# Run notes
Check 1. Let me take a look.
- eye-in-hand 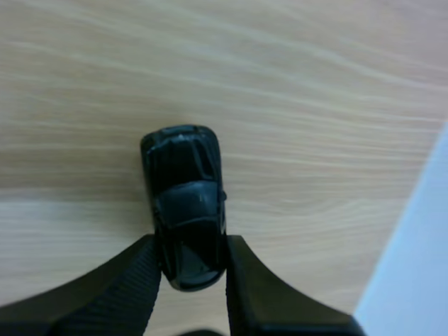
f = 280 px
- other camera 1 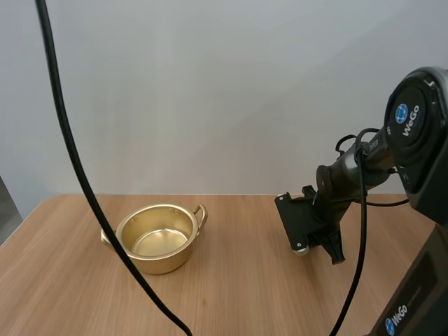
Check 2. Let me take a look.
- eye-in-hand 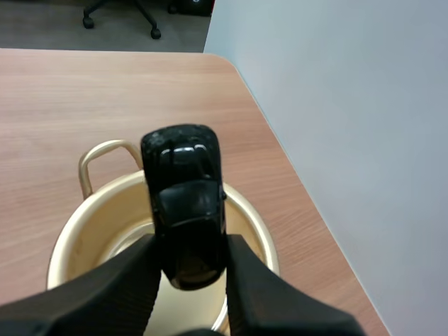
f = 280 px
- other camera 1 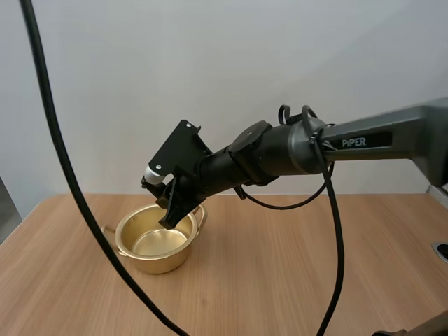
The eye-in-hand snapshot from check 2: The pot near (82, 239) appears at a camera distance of 8.1 in.
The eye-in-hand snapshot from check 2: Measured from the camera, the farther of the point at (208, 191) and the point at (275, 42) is the point at (275, 42).
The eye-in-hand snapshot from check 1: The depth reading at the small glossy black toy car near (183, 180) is 3.8 in.
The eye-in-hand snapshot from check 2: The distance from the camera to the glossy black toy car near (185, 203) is 3.8 in.
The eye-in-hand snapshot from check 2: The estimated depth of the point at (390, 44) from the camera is 9.1 in.
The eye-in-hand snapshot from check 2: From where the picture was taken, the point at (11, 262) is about 9.1 in away.
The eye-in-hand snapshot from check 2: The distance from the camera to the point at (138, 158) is 12.7 in.
